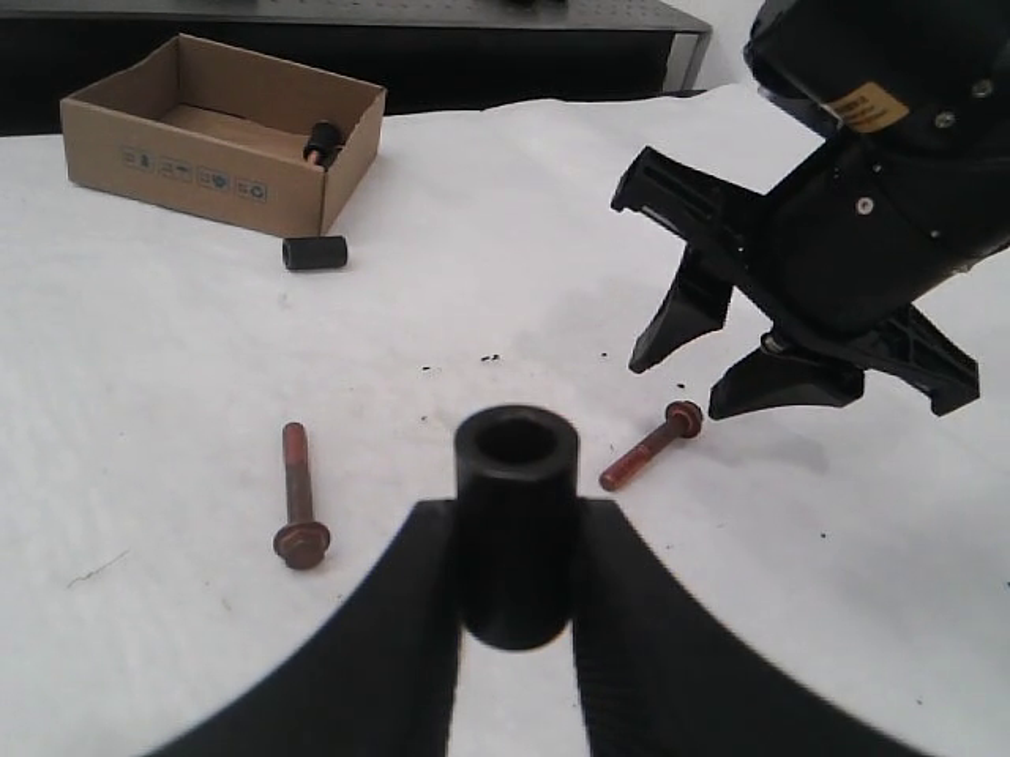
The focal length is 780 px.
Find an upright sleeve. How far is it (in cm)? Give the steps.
Location: (518, 473)
Edges: (515, 406), (515, 650)
Size in pixels = 650 − 406 = 244 px
Physical size ≈ 3.5 cm
Depth = focal length × physical size ÷ size in pixels = 780 × 3.5 ÷ 244 = 11.2 cm
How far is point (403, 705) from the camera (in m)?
0.067
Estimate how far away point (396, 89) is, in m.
0.667
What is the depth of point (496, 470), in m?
0.103
